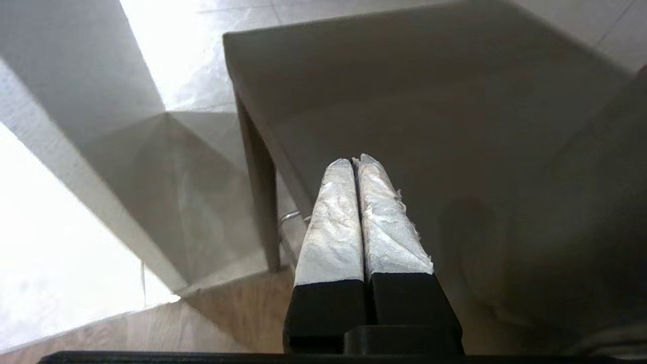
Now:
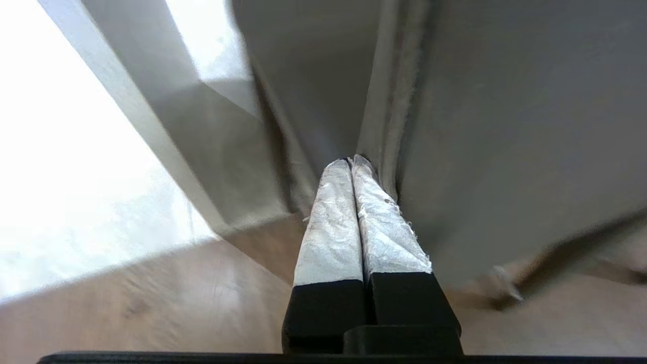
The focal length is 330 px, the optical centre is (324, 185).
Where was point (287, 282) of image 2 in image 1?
hidden
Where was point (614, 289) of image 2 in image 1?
out of view
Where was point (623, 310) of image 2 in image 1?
out of view
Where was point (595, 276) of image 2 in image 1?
out of view
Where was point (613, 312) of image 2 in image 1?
out of view
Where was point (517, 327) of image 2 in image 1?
out of view
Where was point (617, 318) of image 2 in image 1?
out of view
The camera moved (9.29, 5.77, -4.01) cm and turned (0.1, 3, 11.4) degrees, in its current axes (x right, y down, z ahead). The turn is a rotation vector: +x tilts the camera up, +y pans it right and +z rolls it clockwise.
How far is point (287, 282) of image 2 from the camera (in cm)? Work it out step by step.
Same point in image 1: hidden, so can't triangulate
Depth by eye ≈ 78.0 cm
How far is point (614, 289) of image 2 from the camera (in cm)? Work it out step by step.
Same point in image 1: out of view, so can't triangulate
Depth by eye ≈ 81.0 cm
